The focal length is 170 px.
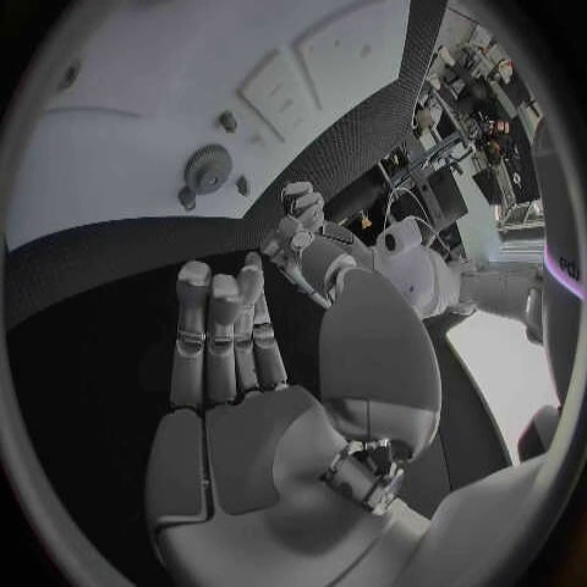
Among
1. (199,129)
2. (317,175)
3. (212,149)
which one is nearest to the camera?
(199,129)

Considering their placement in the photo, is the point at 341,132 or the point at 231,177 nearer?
the point at 231,177

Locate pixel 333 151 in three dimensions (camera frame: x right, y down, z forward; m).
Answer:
(0.100, -0.253, 0.308)

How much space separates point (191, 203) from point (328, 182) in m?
0.42

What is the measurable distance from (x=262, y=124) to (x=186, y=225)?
17.7 cm

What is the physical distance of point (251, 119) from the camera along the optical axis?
0.477ft

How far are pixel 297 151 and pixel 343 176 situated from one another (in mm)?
297

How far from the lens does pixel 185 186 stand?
0.552ft

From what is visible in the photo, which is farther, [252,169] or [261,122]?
[252,169]

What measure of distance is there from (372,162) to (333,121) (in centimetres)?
37.7

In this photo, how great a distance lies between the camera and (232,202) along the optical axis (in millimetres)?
272

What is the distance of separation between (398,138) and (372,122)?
0.24 metres

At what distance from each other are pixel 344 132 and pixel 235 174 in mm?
228

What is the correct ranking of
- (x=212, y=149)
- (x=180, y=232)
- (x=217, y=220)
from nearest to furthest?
(x=212, y=149), (x=180, y=232), (x=217, y=220)

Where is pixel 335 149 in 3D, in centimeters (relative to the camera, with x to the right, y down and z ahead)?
(10.5, -25.5, 30.7)

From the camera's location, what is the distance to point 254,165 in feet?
0.73

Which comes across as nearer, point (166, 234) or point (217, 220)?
point (166, 234)

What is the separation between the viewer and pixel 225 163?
16.8cm

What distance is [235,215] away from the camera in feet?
1.04

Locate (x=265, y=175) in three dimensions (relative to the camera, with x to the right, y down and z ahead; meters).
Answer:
(-0.040, -0.167, 0.263)

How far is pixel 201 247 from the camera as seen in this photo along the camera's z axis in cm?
33.9

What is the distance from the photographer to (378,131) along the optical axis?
30.4 centimetres

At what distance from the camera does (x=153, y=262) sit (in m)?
0.24
